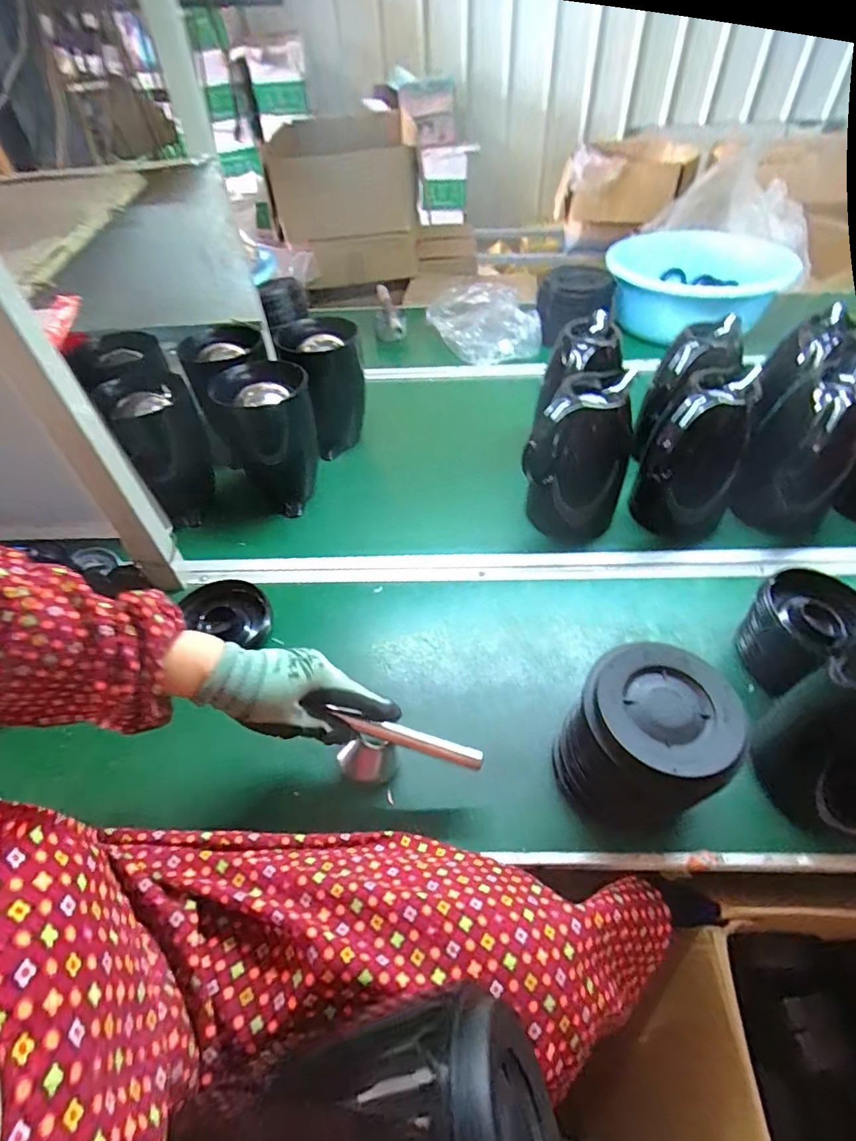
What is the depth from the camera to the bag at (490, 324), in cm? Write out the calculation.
Opposite edges: (427, 322), (540, 322)
Actual span across the view: about 25.0 cm
Span in the image = 540 - 427 = 113 px
Focal length: about 500 px
Depth = focal length * actual span / span in the image = 500 * 25.0 / 113 = 110.6 cm
